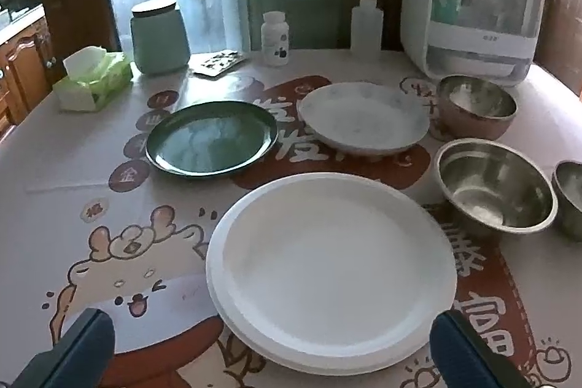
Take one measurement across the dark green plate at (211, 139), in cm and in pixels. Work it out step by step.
Actual size ≈ 17.5 cm
Edges: (146, 151), (277, 128)
Size in pixels = √((277 − 146)² + (151 − 128)²) = 133 px
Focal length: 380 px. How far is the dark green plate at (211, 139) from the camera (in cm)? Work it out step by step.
Depth = focal length × actual size ÷ size in pixels = 380 × 17.5 ÷ 133 = 50.0 cm
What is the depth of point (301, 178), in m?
0.41
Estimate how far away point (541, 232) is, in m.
0.35
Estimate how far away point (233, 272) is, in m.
0.34
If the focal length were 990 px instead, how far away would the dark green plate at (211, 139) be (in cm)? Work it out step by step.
Depth = focal length × actual size ÷ size in pixels = 990 × 17.5 ÷ 133 = 130.3 cm
